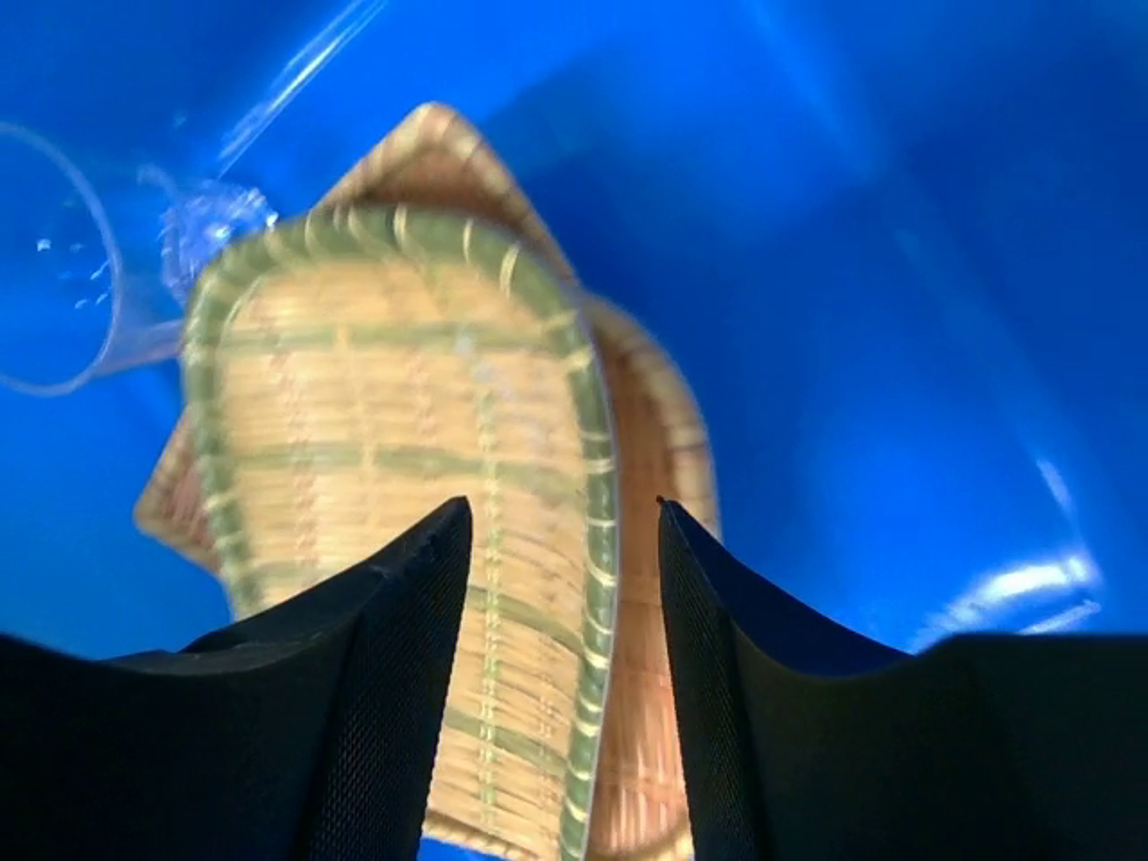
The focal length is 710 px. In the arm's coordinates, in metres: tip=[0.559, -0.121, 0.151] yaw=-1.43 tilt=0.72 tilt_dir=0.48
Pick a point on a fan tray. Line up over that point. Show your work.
Fan tray: pixel (668, 449)
Where the gripper would land: (596, 483)
Gap right in the image ≈ 0.011 m
Gap up in the image ≈ 0.001 m
Image right, in the arm's axes = (cos(yaw), sin(yaw)) = (cos(-1.43), sin(-1.43)) = (0.140, -0.990)
Image up, in the arm's axes = (-sin(yaw), cos(yaw)) = (0.990, 0.140)
Move = gap right · image right + gap up · image up = 0.011 · (0.140, -0.990) + 0.001 · (0.990, 0.140) = (0.003, -0.011) m
New position = tip + move = (0.559, -0.121) + (0.003, -0.011) = (0.562, -0.132) m
Length of the move = √(0.003² + (-0.011)²) = 0.011 m
Lined up already (within 0.02 m)? 0.011 < 0.02, so yes
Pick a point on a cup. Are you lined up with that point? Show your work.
Cup: pixel (72, 250)
Where the gripper would land: (596, 483)
Gap right in the image ≈ -0.247 m
Gap up in the image ≈ 0.062 m
Image right, in the arm's axes = (cos(yaw), sin(yaw)) = (cos(-1.43), sin(-1.43)) = (0.140, -0.990)
Image up, in the arm's axes = (-sin(yaw), cos(yaw)) = (0.990, 0.140)
Move = gap right · image right + gap up · image up = -0.247 · (0.140, -0.990) + 0.062 · (0.990, 0.140) = (0.027, 0.253) m
New position = tip + move = (0.559, -0.121) + (0.027, 0.253) = (0.586, 0.132) m
Length of the move = √(0.027² + 0.253²) = 0.254 m
Lined up (within 0.02 m)? 0.254 ≥ 0.02, so no
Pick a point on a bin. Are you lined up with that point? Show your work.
Bin: pixel (897, 269)
Where the gripper would land: (596, 483)
Gap right in the image ≈ 0.075 m
Gap up in the image ≈ 0.053 m
Image right, in the arm's axes = (cos(yaw), sin(yaw)) = (cos(-1.43), sin(-1.43)) = (0.140, -0.990)
Image up, in the arm's axes = (-sin(yaw), cos(yaw)) = (0.990, 0.140)
Move = gap right · image right + gap up · image up = 0.075 · (0.140, -0.990) + 0.053 · (0.990, 0.140) = (0.063, -0.067) m
New position = tip + move = (0.559, -0.121) + (0.063, -0.067) = (0.622, -0.188) m
Length of the move = √(0.063² + (-0.067)²) = 0.092 m
Lined up (within 0.02 m)? 0.092 ≥ 0.02, so no
